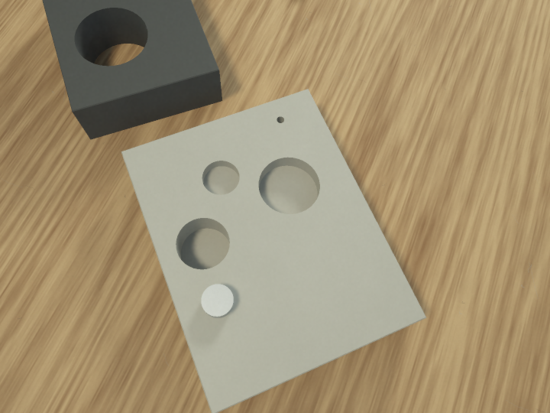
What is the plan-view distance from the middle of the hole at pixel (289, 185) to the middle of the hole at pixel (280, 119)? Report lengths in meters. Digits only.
0.041
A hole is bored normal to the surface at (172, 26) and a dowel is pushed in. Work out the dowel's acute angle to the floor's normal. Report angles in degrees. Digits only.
0
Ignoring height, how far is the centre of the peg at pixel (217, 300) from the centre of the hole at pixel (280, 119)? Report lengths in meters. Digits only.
0.110
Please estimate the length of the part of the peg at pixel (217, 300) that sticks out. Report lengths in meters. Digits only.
0.007
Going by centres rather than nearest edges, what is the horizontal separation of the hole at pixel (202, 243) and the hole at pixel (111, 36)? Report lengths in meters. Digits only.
0.141
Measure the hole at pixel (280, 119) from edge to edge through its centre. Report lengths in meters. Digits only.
0.004
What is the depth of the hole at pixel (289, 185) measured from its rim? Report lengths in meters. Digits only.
0.011
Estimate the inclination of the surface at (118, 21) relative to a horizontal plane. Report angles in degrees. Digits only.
90
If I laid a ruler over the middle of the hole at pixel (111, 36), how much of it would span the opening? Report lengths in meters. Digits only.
0.043
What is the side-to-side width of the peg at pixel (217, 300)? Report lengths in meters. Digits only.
0.016
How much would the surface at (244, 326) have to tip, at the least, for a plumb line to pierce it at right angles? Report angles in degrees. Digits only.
0
